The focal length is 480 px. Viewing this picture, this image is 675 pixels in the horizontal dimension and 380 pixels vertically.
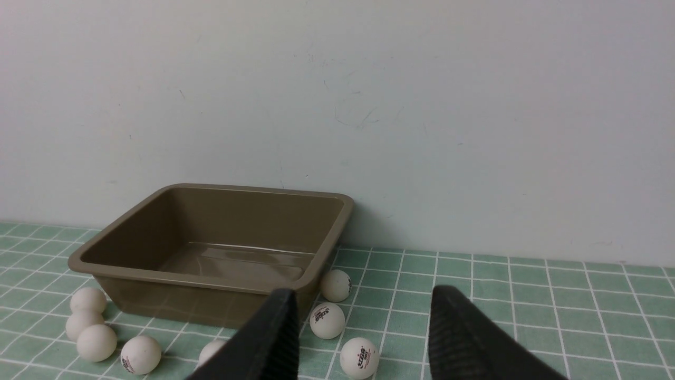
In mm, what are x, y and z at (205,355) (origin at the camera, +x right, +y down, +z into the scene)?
(-147, 163, 500)

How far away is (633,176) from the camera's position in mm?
586

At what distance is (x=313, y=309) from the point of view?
0.593 metres

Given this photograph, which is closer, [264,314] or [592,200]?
[264,314]

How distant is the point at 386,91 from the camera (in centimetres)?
61.4

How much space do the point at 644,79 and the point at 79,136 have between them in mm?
789

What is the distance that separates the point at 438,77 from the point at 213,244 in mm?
426

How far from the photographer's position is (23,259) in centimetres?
76.7

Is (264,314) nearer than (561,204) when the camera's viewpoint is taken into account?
Yes

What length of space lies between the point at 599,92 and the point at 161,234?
617 mm

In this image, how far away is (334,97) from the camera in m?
0.634

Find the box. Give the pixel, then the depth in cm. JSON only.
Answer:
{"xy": [184, 278], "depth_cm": 52.6}

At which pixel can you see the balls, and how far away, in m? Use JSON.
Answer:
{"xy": [327, 320], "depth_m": 0.533}

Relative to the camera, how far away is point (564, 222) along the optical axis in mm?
636

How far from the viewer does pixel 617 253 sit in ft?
2.095

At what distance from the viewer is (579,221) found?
631 mm

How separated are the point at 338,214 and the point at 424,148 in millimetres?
153

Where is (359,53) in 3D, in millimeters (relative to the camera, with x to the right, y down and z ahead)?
(15, -181, 599)
